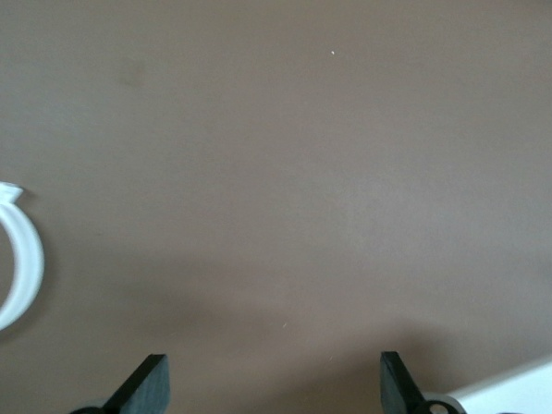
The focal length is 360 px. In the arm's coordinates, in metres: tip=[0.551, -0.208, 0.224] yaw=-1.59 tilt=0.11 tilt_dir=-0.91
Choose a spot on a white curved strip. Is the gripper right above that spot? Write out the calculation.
White curved strip: pixel (28, 249)
Spot straight below the gripper: (272, 279)
Error right in the picture ≈ -0.245 m
Error up in the picture ≈ 0.039 m
Picture right, in the arm's axes = (cos(yaw), sin(yaw)) = (cos(-1.59), sin(-1.59)) = (-0.019, -1.000)
Picture up, in the arm's axes = (-sin(yaw), cos(yaw)) = (1.000, -0.019)
Move = error right × picture right + error up × picture up = -0.245 × (-0.019, -1.000) + 0.039 × (1.000, -0.019) = (0.044, 0.244) m
Goal = tip + move = (0.551, -0.208) + (0.044, 0.244) = (0.595, 0.036) m
Length of the move = √(0.044² + 0.244²) = 0.248 m
Lined up (within 0.02 m)? 0.248 ≥ 0.02, so no
